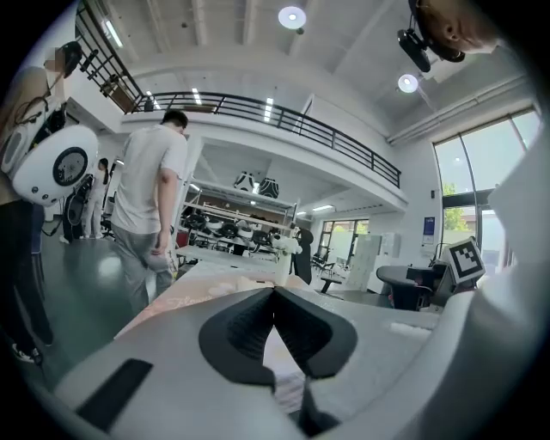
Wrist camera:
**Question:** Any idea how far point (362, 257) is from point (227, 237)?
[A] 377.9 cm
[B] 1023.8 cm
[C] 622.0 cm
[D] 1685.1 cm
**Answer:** [A]

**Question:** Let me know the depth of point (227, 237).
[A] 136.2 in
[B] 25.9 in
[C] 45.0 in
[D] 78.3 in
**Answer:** [D]

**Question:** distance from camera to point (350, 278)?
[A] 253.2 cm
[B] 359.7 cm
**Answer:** [B]

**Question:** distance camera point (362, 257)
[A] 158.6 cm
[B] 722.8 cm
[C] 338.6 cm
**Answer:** [C]

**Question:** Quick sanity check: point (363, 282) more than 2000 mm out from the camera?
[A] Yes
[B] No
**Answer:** [A]

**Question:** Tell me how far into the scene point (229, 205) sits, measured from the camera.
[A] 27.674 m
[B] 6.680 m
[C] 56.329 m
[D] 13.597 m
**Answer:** [B]

